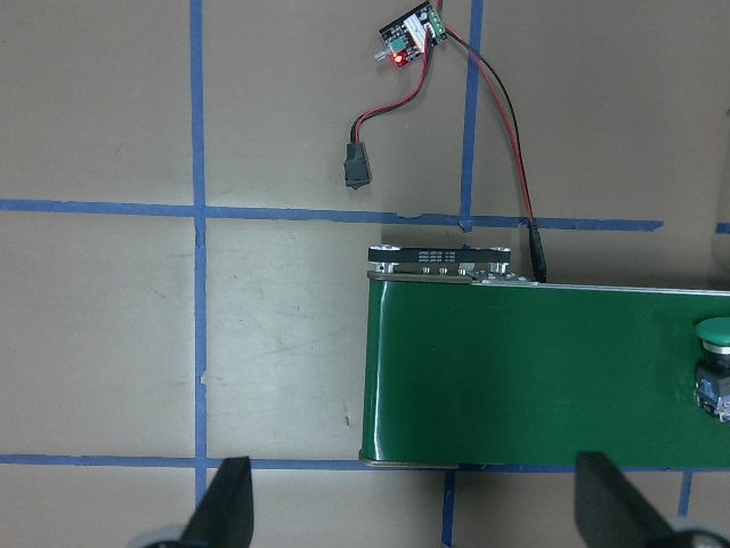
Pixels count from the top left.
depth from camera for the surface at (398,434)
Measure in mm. Maybe 428 mm.
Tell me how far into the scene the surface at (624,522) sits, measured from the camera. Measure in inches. 4.5 in from the camera.
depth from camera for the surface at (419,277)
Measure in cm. 41.2 cm.
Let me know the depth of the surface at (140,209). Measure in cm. Maybe 47.0 cm.
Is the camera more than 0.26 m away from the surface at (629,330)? Yes
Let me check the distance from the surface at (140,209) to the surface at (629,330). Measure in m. I get 0.427 m.
